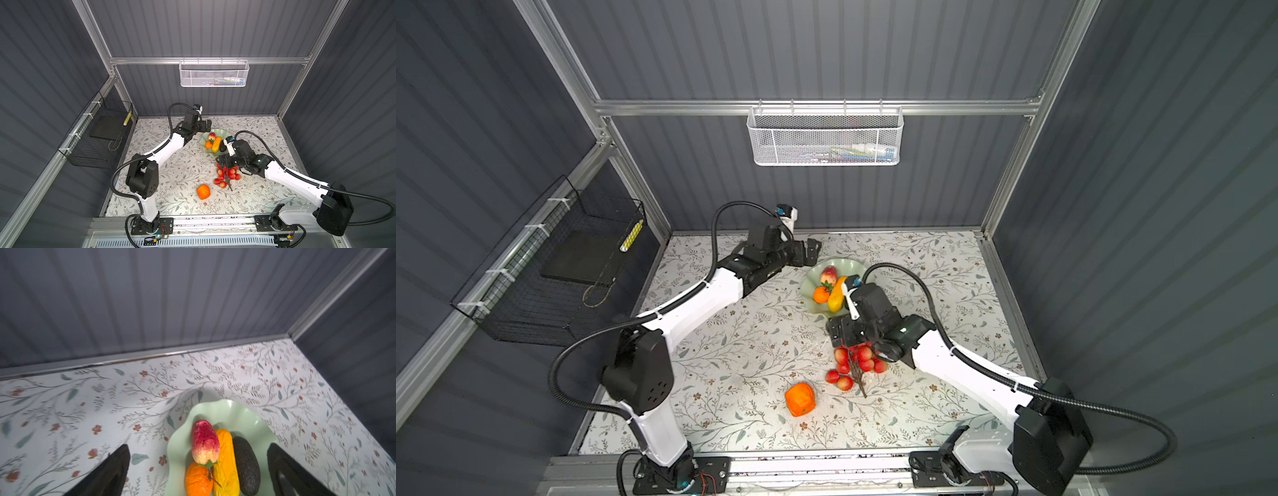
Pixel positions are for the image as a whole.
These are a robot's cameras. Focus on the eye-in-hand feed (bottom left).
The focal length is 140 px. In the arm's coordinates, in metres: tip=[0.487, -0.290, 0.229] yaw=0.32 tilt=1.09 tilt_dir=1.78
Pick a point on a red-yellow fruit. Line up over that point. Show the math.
Red-yellow fruit: at (204, 441)
Spot straight below the gripper: (175, 466)
Gap right in the image ≈ 0.045 m
Gap up in the image ≈ 0.032 m
Image right, in the arm's axes = (cos(yaw), sin(yaw)) = (cos(0.32), sin(0.32)) = (0.949, 0.315)
Image up, in the arm's axes = (-sin(yaw), cos(yaw)) = (-0.315, 0.949)
Move = gap right × image right + gap up × image up = 0.045 × (0.949, 0.315) + 0.032 × (-0.315, 0.949) = (0.033, 0.045) m
Goal = tip + move = (0.487, -0.290) + (0.033, 0.045) = (0.520, -0.245) m
Distance to move = √(0.033² + 0.045²) = 0.056 m
Lined up before moving (within 0.02 m)? 0.056 ≥ 0.02, so no
